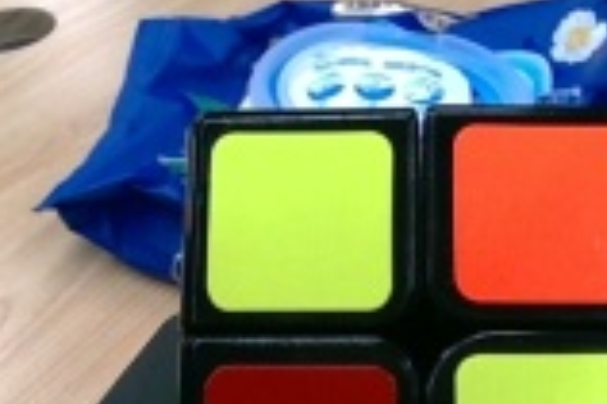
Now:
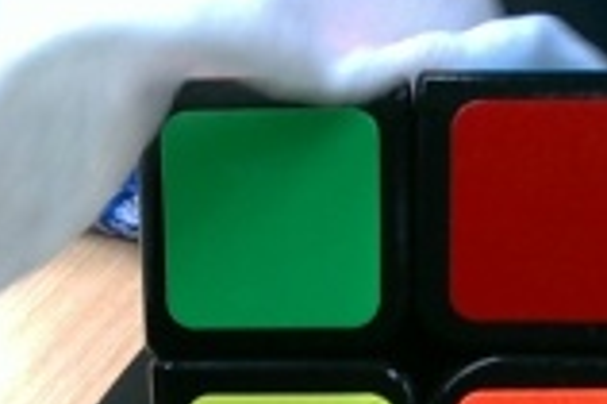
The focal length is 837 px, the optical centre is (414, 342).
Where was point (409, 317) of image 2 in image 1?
moved
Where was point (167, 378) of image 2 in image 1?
on the gripper
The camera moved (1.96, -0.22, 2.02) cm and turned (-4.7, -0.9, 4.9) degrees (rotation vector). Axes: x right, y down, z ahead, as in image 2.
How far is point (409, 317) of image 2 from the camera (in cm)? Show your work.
Same point in image 1: it moved, so can't triangulate
Depth by eye ≈ 6.8 cm
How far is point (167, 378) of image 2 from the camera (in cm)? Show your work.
Same point in image 1: it moves with the camera, so can't triangulate
Depth by eye ≈ 6.9 cm
